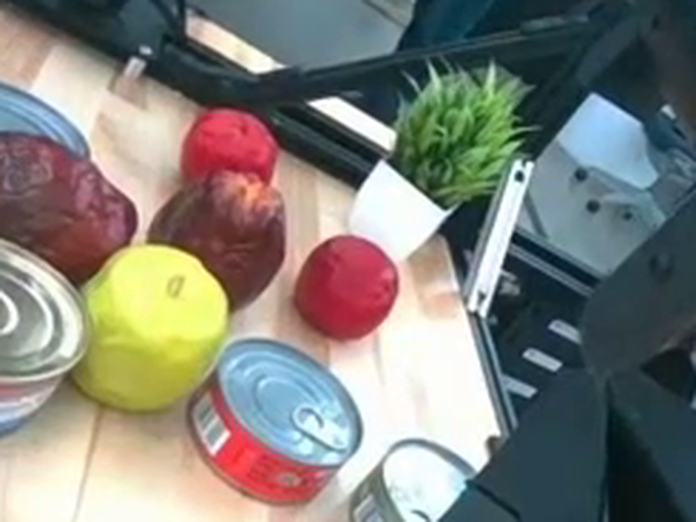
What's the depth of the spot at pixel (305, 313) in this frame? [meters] 0.622 m.
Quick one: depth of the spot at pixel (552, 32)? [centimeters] 75.8 cm.
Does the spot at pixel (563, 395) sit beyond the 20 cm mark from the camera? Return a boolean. False
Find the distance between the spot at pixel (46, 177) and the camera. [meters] 0.466 m.
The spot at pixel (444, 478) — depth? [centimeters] 51.3 cm.
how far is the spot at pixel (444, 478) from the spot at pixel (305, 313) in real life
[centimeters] 16.0 cm.
